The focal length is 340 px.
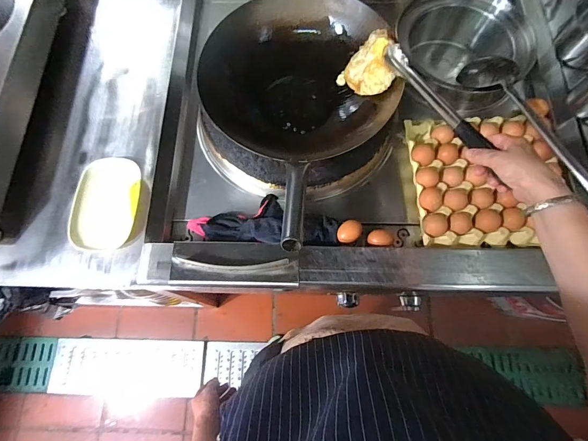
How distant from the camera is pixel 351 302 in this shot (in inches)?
30.57

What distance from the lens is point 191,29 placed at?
0.83m

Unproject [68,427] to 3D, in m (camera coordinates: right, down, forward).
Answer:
(-0.854, 0.785, 1.280)

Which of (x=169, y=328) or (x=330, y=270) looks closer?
(x=330, y=270)

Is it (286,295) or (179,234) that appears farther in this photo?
(286,295)

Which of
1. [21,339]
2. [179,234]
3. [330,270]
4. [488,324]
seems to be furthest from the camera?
[488,324]

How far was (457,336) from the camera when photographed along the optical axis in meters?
1.59

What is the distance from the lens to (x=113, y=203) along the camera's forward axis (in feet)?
2.50

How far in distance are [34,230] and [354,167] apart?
0.74 metres

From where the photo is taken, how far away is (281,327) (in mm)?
1333

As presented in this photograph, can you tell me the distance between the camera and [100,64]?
35.59 inches

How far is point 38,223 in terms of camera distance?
77.1cm

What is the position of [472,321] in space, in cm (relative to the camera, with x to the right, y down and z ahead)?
(79.2, 44.9, 154.4)

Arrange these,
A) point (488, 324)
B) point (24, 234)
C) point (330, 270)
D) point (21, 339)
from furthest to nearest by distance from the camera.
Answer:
point (488, 324), point (21, 339), point (24, 234), point (330, 270)

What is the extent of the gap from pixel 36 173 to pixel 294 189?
2.330 ft

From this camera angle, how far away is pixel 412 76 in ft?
1.95

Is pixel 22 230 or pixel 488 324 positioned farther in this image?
pixel 488 324

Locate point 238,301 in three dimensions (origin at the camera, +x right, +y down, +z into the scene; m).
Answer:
(-0.227, 0.329, 1.378)

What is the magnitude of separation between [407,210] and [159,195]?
52.1 cm

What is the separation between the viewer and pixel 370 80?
665 mm

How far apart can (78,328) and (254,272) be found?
111.9cm

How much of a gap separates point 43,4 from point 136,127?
0.41 m

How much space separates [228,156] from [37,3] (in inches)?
27.24
